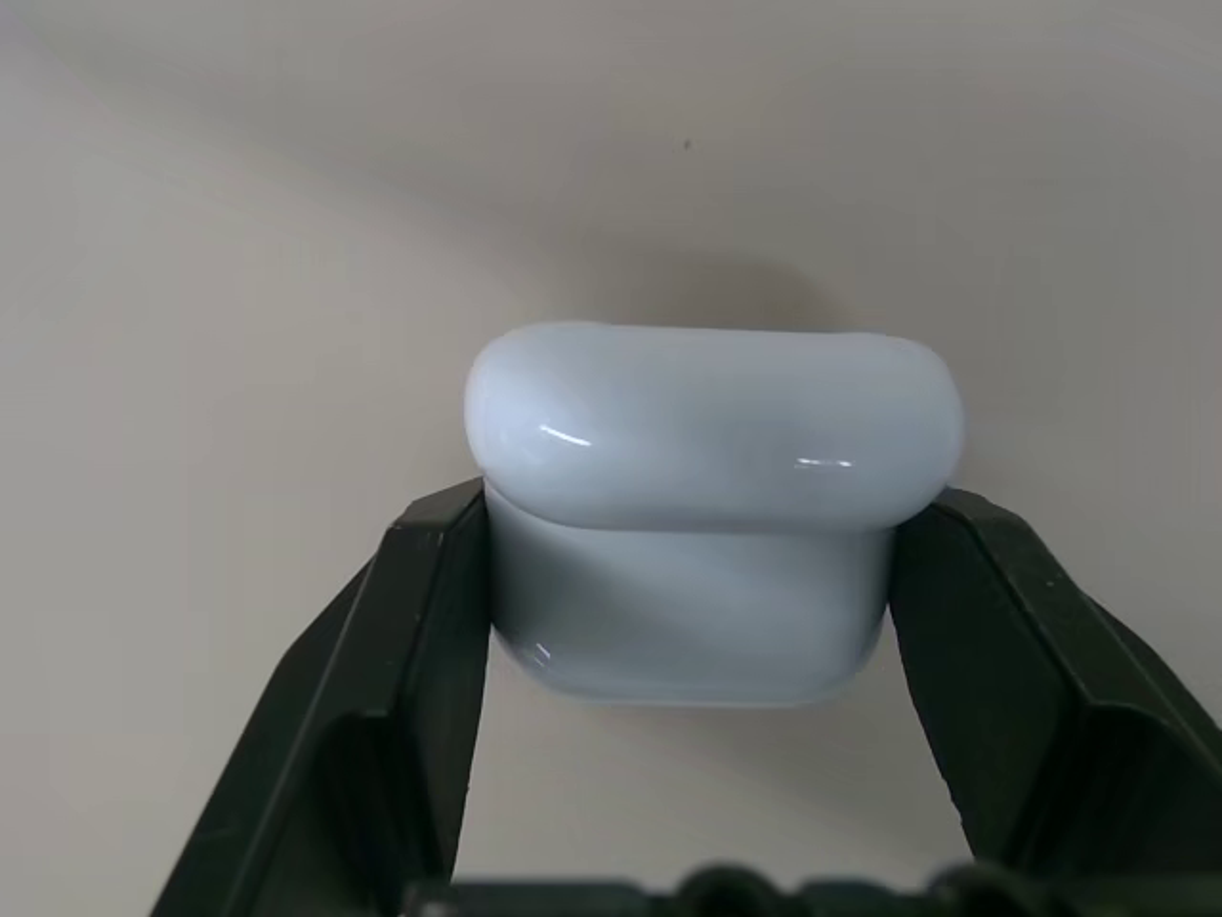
[request] How wide is the glossy white pebble-shaped case, so I know how far to open the claw?
1: 1.8 inches 2: 2.6 inches
[reply] 1
[request] What distance is the glossy white pebble-shaped case from the camera at?
1: 1.0 inches 2: 1.7 inches 3: 2.9 inches 4: 0.5 inches
[reply] 3
